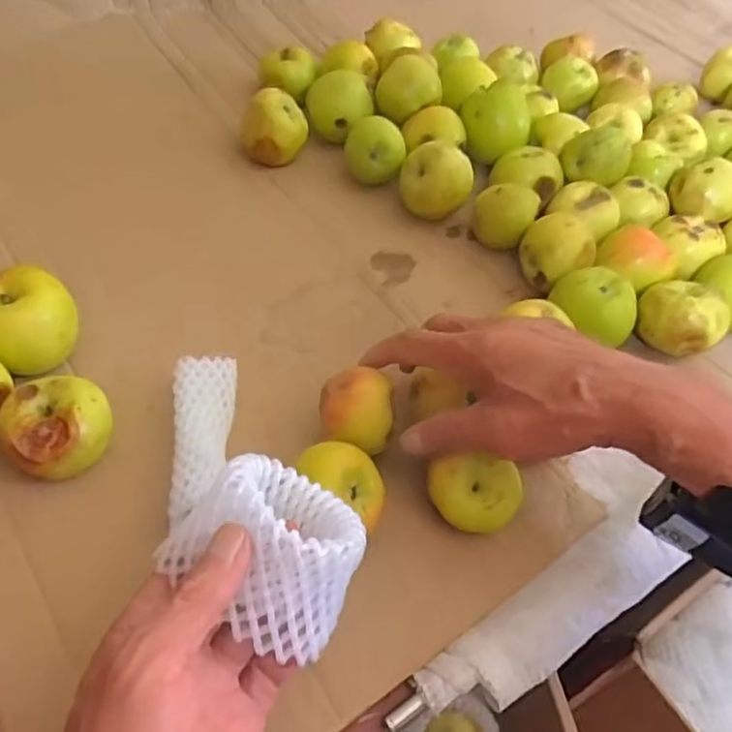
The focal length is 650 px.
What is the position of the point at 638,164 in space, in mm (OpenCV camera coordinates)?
(254, -188, 607)

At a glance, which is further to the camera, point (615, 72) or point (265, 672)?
point (615, 72)

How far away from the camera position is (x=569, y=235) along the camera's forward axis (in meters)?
0.512

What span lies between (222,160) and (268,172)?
0.156ft

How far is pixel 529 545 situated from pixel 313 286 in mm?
262

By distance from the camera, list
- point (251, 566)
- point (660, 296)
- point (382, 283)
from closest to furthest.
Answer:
point (251, 566)
point (660, 296)
point (382, 283)

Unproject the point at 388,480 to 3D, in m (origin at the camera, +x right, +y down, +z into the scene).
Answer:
(0.015, 0.073, 0.415)

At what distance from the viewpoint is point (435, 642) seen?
362mm

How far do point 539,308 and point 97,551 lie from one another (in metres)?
0.325

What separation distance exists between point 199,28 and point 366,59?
8.99 inches

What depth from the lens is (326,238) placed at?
564mm

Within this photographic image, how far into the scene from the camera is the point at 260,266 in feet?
1.767

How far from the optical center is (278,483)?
32.6 centimetres

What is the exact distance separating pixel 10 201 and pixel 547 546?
19.02 inches

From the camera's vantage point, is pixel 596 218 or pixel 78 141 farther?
pixel 78 141

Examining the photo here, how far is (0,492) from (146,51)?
536mm

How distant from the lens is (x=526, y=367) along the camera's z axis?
339mm

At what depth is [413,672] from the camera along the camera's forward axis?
0.353m

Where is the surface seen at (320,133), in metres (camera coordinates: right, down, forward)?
(-0.045, -0.227, 0.633)

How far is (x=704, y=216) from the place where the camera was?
556mm

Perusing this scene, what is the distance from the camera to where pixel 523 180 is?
589 millimetres

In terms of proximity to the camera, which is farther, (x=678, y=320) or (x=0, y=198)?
(x=0, y=198)

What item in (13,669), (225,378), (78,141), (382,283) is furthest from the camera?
(78,141)
